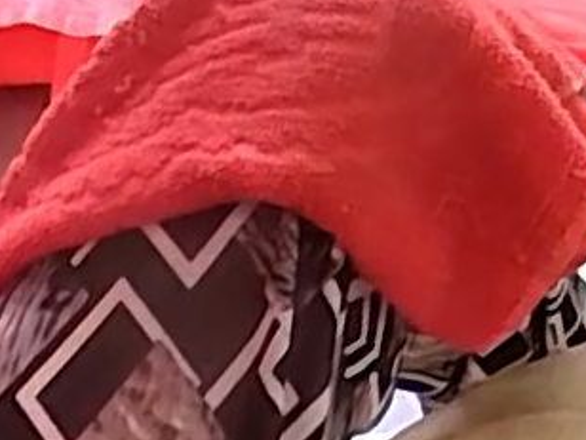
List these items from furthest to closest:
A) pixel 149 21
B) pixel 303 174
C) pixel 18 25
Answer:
pixel 18 25 → pixel 149 21 → pixel 303 174

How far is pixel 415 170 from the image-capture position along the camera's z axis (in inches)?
15.29

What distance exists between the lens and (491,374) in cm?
55.2

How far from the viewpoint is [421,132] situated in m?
0.390

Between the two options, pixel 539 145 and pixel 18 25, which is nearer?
pixel 539 145

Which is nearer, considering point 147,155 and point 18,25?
point 147,155

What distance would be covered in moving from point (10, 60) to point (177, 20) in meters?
0.575

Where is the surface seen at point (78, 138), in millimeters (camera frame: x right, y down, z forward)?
(-76, -29, 417)

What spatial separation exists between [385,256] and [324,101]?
0.056m

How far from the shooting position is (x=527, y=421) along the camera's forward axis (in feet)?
1.750

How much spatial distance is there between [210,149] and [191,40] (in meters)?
0.052

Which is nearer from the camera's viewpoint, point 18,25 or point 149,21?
point 149,21

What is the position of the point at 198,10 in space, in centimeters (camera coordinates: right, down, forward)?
(-3.4, -7.5, 41.3)

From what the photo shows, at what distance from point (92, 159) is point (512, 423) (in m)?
0.241

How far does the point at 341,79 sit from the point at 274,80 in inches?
0.86

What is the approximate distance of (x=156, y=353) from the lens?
37.4 centimetres

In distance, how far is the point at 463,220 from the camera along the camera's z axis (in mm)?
398

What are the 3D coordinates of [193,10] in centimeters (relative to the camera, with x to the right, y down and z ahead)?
(-3.6, -7.5, 41.4)

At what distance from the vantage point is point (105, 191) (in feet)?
1.269

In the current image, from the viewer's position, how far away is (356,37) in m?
0.386

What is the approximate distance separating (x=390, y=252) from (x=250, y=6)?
98 mm

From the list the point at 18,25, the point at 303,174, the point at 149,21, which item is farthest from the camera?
the point at 18,25

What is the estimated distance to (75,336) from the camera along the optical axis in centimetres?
38.0
